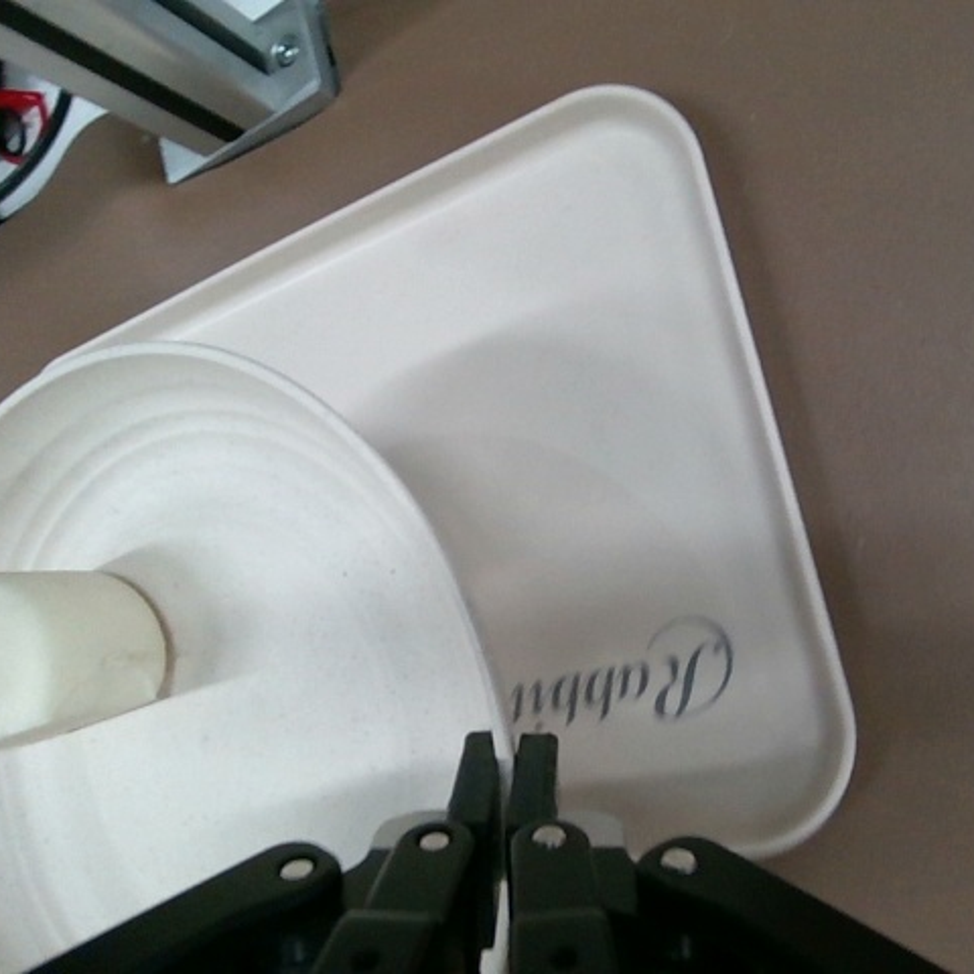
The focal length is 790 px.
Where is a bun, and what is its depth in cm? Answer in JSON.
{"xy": [31, 658], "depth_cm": 16.5}
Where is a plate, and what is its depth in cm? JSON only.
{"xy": [272, 567], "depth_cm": 18.1}
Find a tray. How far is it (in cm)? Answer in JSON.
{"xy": [597, 404], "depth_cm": 23.7}
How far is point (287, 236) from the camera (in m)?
0.290
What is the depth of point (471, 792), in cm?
13.4
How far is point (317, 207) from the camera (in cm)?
28.5
